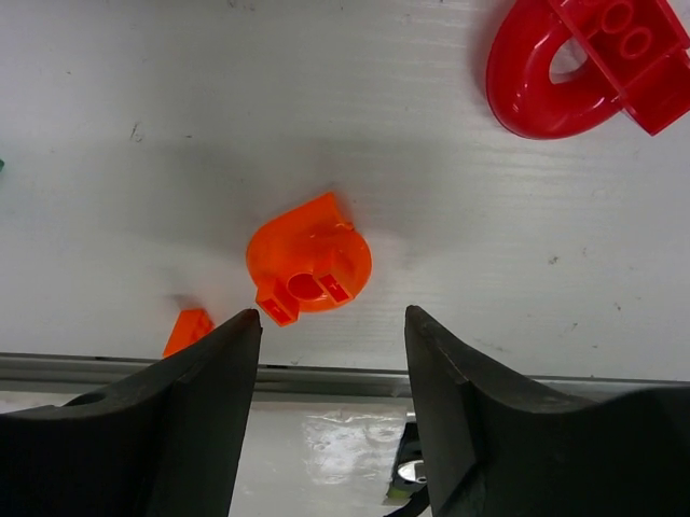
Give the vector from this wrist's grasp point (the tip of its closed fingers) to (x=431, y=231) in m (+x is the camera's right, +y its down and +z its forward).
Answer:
(0.035, -0.030, 0.002)

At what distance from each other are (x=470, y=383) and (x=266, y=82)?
0.309ft

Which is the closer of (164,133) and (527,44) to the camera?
(527,44)

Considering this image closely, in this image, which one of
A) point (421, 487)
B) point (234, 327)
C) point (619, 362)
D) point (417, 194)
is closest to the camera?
point (234, 327)

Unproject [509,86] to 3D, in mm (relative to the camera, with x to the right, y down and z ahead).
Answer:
(41, -44, 106)

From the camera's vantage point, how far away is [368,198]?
14.3cm

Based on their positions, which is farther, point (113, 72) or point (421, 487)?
point (421, 487)

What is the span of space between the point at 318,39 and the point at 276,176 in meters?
0.043

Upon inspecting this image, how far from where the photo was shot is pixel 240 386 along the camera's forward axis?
124 mm

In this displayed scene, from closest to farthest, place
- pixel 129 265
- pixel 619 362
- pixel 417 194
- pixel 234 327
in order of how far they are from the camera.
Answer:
pixel 234 327 < pixel 417 194 < pixel 129 265 < pixel 619 362

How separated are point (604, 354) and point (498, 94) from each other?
0.149 metres

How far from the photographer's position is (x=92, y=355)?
203mm

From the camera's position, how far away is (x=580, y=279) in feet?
0.545

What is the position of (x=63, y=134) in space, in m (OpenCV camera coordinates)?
(-0.086, -0.039, 0.128)

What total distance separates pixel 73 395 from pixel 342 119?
208 millimetres

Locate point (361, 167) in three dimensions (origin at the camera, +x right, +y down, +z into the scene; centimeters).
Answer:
(0.5, -3.0, 13.5)

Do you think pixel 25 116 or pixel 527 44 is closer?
pixel 527 44

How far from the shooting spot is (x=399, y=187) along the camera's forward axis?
5.51 inches

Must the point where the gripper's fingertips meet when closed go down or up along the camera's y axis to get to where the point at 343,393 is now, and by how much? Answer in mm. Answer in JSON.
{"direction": "down", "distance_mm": 50}

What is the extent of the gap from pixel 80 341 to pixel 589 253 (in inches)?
8.67

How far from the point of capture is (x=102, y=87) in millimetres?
119

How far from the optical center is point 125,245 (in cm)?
15.7

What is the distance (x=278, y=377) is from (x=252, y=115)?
0.134 m

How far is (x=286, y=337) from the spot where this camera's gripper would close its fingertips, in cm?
5.0

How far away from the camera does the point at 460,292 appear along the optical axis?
0.562 feet

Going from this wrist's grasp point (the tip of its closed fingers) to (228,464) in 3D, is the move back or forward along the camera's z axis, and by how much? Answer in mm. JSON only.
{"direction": "back", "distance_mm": 37}

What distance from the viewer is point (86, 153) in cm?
13.2
